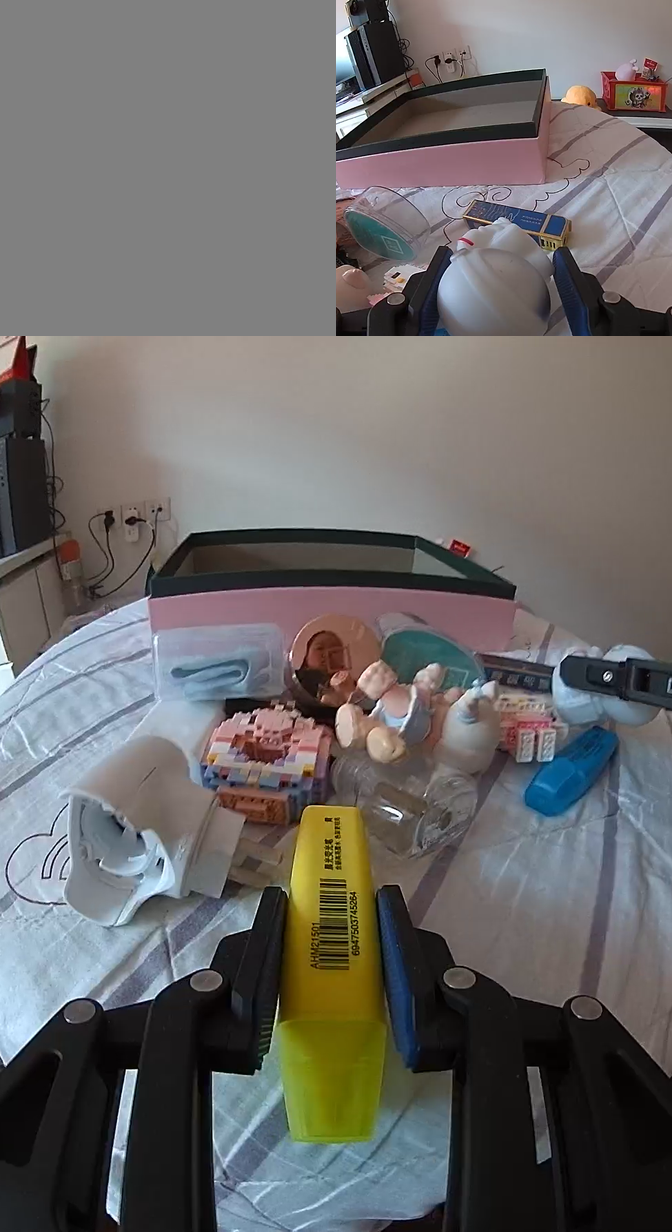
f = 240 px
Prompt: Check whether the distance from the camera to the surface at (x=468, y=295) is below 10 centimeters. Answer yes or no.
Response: Yes

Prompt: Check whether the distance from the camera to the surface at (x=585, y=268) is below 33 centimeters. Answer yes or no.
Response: Yes

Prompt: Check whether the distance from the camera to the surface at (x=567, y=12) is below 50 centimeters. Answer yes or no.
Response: No

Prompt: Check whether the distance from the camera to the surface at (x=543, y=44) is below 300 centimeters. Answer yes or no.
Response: Yes

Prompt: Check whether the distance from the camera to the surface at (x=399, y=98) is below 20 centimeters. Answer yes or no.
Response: No

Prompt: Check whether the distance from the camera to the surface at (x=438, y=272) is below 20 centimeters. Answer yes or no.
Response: Yes

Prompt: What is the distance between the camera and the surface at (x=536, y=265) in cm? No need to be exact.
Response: Roughly 10 centimeters

